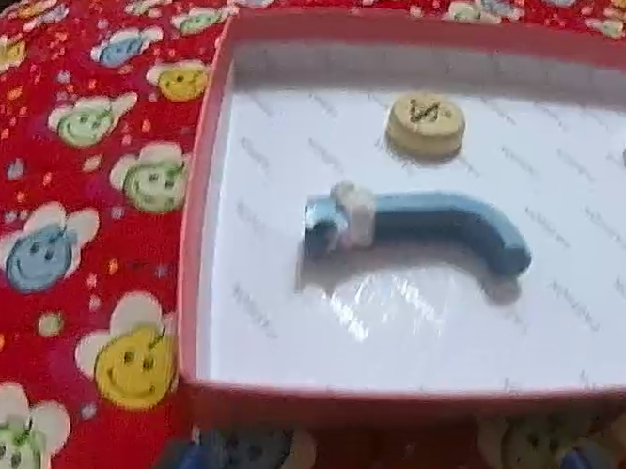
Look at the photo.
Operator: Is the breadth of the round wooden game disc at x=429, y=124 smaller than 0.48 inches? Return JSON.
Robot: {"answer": false}
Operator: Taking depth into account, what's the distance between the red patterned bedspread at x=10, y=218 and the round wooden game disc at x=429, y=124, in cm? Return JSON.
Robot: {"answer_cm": 16.8}
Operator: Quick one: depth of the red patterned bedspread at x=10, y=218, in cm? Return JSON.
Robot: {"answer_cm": 18.6}
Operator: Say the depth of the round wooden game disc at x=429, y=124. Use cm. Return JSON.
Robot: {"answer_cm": 21.8}
